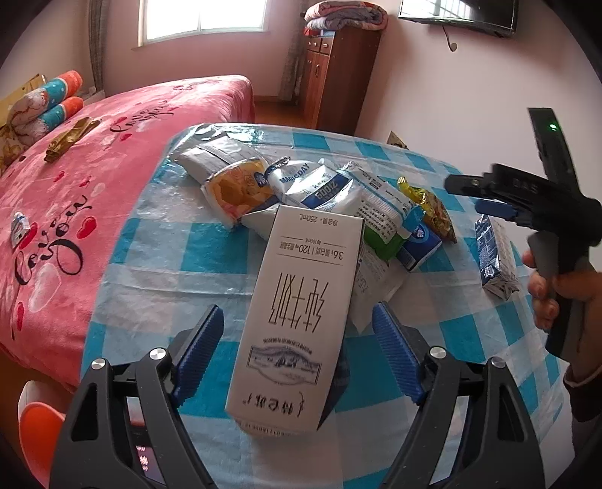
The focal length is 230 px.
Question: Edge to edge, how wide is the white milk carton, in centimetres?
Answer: 5.2 centimeters

